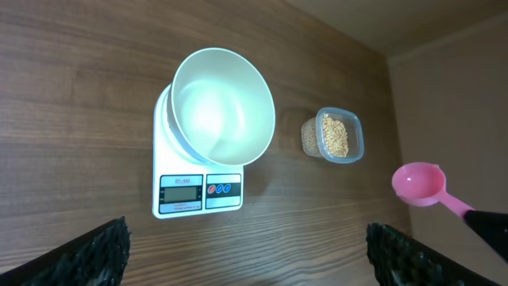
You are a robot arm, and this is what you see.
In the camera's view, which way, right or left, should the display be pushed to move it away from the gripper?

left

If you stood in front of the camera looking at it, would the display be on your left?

no

